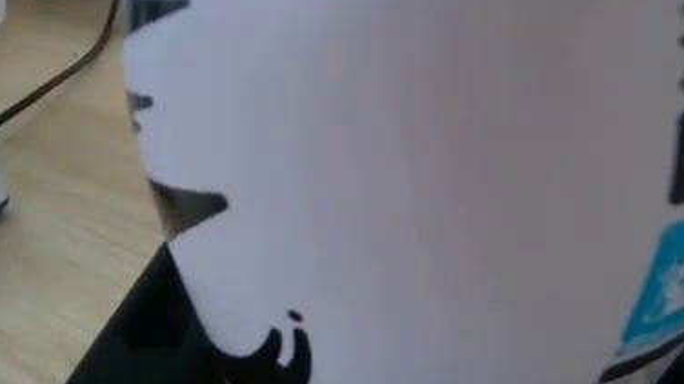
> What distance is the bottle at 481,137 from the camera at?
51 mm.
> What distance is the surface at 57,344 from the camera at?
219 mm.
> What distance is the surface at 331,130 from the camera at?
53 mm.
> What distance is the surface at 213,377 from the camera at?
86 mm.
> What distance is the surface at 44,90 from the camera at?
369 mm.
> What distance is the surface at 144,226 from the camera at?
271 mm.
> Find the distance between the surface at 442,359 and the camera.
63 mm.
> how far away is the bottle at 481,137 from the surface at 44,90
375 mm.
